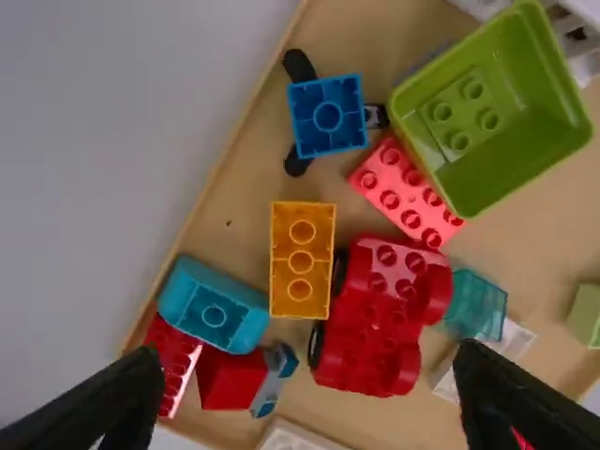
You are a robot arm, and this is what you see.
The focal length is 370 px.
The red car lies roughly 11.5 cm from the fingertips.
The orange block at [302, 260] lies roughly 10.2 cm from the fingertips.
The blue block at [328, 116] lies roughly 11.4 cm from the fingertips.
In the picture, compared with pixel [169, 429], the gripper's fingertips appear higher.
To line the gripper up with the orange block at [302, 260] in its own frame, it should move 0.4 cm to the left and 2.8 cm down.
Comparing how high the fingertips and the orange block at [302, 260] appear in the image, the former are lower.
